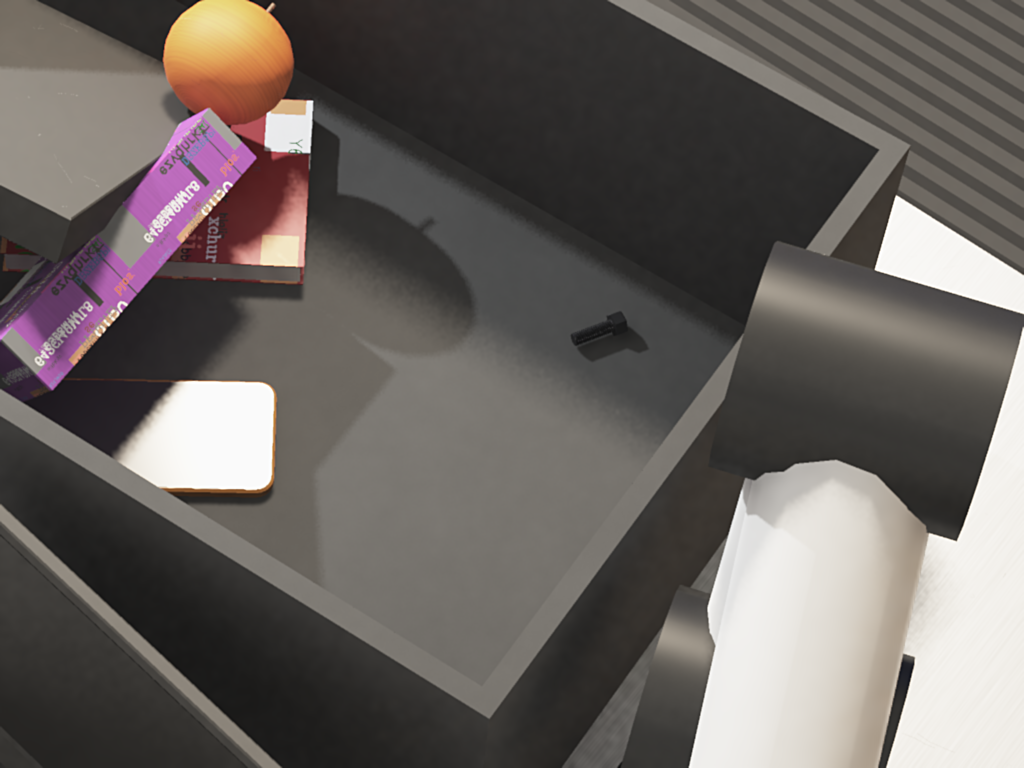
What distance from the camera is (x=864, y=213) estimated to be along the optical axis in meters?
1.66

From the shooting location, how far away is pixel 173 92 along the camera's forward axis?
1855mm

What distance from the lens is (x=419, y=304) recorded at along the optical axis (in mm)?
1862

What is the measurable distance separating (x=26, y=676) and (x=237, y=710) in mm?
112

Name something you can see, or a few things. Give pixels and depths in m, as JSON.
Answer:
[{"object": "box", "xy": [114, 258], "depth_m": 1.745}]

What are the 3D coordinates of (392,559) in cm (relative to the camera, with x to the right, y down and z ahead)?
(-6.6, 9.7, 177.4)

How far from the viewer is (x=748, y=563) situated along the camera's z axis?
1.46 m

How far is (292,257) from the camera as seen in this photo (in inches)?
72.85

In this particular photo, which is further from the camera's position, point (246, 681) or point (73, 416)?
point (73, 416)

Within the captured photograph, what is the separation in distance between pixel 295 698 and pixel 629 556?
0.18 meters

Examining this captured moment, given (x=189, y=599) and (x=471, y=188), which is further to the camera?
(x=471, y=188)

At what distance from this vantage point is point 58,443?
1.55 metres

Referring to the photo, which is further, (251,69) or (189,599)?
(251,69)

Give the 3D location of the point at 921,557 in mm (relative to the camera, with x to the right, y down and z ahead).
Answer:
(187, 79, 1468)

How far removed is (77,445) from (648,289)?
1.459 ft

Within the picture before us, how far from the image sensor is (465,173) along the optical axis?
1.91m

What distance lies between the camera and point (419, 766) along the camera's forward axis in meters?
1.58

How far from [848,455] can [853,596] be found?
2.50 inches
